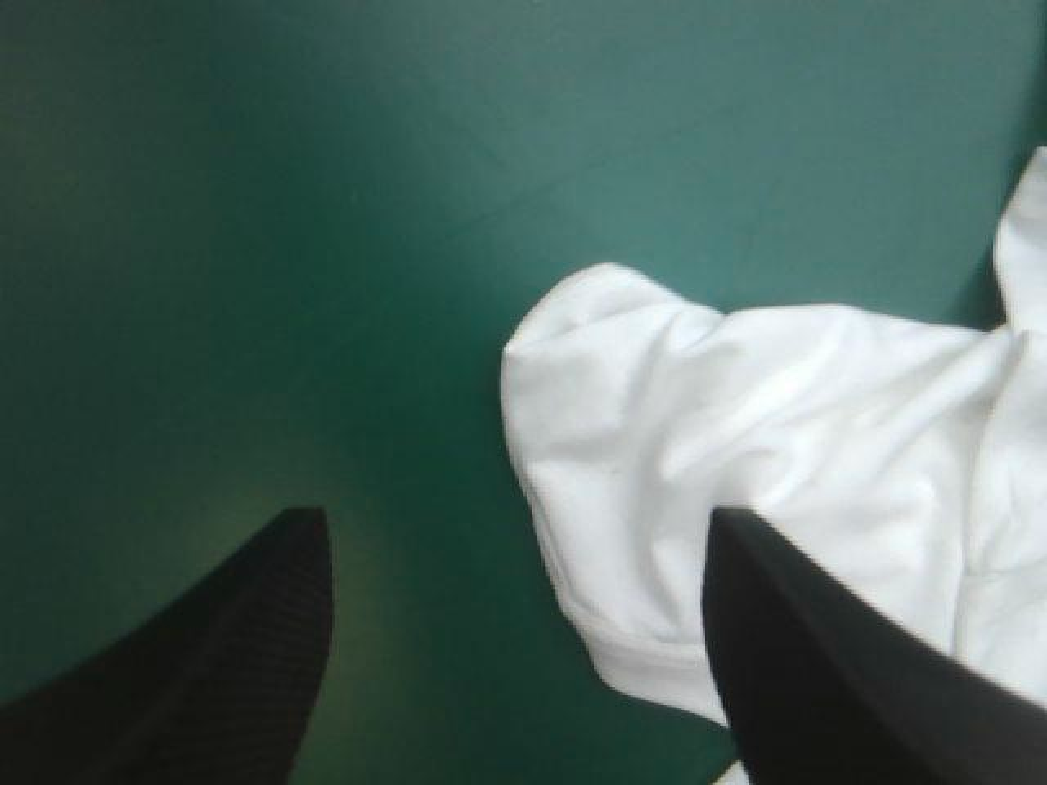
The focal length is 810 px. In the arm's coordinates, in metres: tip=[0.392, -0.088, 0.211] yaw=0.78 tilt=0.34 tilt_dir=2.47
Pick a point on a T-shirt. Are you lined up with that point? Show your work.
T-shirt: pixel (769, 442)
Where the gripper would land: (539, 446)
Error right in the image ~ 0.069 m
Error up in the image ~ -0.001 m
Image right, in the arm's axes = (cos(yaw), sin(yaw)) = (cos(0.78), sin(0.78)) = (0.711, 0.703)
Image up, in the arm's axes = (-sin(yaw), cos(yaw)) = (-0.703, 0.711)
Move = error right * image right + error up * image up = 0.069 * (0.711, 0.703) + (-0.001) * (-0.703, 0.711) = (0.050, 0.048) m
Goal = tip + move = (0.392, -0.088) + (0.050, 0.048) = (0.442, -0.040) m
Length of the move = sqrt(0.050**2 + 0.048**2) = 0.069 m
Lined up (within 0.02 m)? 0.069 >= 0.02, so no
